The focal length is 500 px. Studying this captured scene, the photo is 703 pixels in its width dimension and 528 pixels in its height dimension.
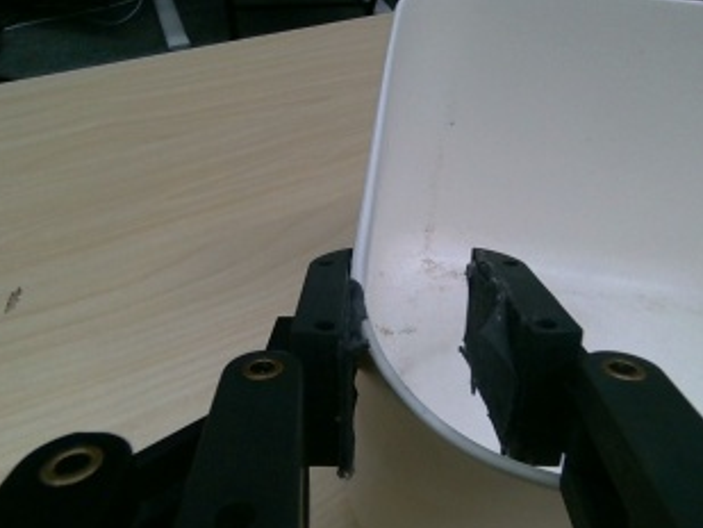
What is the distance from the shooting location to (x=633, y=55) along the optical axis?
8.42 inches

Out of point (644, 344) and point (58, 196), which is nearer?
point (644, 344)

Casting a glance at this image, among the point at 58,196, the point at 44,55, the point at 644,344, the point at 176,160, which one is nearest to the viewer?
the point at 644,344

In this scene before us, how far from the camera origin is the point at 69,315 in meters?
0.256

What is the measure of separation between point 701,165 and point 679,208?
24mm

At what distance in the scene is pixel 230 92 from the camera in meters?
0.394

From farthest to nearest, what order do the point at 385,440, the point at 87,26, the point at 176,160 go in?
the point at 87,26 > the point at 176,160 > the point at 385,440

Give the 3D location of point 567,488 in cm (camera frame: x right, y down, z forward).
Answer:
(3.2, 3.3, 7.1)

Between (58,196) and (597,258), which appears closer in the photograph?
(597,258)

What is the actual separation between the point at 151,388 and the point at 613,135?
0.823 ft

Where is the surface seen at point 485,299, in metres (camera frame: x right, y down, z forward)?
(0.027, 0.007, 0.097)

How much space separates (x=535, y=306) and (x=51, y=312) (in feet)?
0.833

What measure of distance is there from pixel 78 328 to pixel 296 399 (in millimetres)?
227

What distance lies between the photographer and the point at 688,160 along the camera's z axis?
23.6 cm

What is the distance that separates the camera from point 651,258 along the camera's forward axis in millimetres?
261

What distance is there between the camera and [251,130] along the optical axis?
0.362 metres

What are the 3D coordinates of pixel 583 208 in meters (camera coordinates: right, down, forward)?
(0.123, -0.029, 0.255)

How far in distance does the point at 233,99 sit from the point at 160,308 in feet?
0.648

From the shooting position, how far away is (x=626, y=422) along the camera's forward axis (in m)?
0.059

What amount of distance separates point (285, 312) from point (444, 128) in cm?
12.3

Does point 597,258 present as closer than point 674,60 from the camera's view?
No

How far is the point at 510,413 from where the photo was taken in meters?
0.081

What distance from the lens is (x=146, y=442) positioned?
8.47 inches
